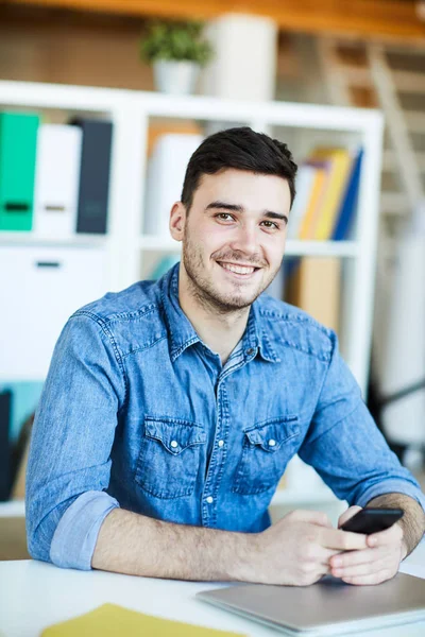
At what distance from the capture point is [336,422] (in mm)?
1663

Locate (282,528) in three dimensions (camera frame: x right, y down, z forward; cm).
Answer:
(9, 28, 121)

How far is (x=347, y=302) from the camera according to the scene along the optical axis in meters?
3.24

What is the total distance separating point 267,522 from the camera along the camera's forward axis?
5.65ft

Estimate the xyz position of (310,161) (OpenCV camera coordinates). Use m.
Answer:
(0.35, -0.56, 3.28)

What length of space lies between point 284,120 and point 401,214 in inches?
116

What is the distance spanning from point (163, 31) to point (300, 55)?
10.9 feet

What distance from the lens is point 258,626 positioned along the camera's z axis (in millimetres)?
989

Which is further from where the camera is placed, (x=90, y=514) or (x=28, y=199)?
(x=28, y=199)

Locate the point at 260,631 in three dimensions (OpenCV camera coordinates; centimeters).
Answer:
(5, 33, 98)

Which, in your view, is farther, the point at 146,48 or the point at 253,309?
the point at 146,48

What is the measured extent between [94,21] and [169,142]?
14.0 feet

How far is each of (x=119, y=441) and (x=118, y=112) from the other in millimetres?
1675

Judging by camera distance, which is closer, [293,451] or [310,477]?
[293,451]

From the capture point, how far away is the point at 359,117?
321 centimetres

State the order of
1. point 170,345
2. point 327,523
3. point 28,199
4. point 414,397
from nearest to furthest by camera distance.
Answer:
point 327,523, point 170,345, point 28,199, point 414,397

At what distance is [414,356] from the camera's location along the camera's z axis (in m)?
4.34

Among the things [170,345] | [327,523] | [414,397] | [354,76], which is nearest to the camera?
[327,523]

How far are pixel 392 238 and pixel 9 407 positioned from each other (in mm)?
3723

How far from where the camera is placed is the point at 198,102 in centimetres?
306

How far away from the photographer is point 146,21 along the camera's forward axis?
6781 millimetres

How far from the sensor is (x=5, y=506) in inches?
114

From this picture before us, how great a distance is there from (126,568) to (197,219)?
2.10 ft
